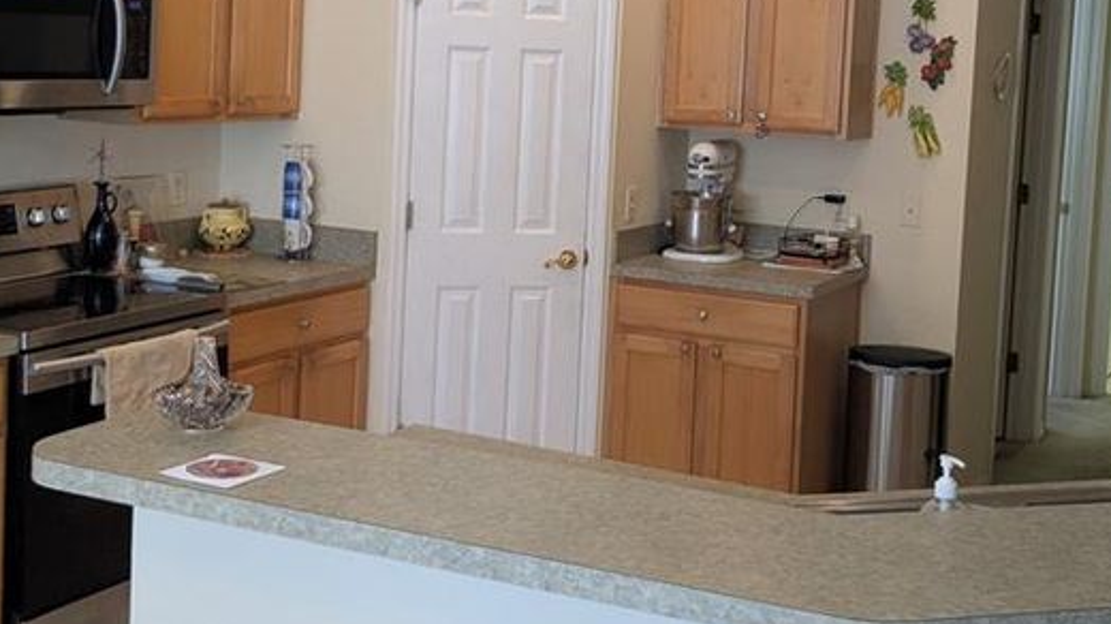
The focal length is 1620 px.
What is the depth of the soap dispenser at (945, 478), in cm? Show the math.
Opposite edges: (952, 453), (941, 511)
True size: about 8.7 cm
Size in the image = sqrt((952 - 941)^2 + (511 - 453)^2) = 59 px
Distance = focal length * true size / size in the image = 1620 * 8.7 / 59 = 238.9 cm
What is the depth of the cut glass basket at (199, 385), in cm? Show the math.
Opposite edges: (195, 341), (248, 411)
True size: about 13.1 cm
Size in the image = sqrt((248 - 195)^2 + (411 - 341)^2) = 88 px
Distance = focal length * true size / size in the image = 1620 * 13.1 / 88 = 241.2 cm
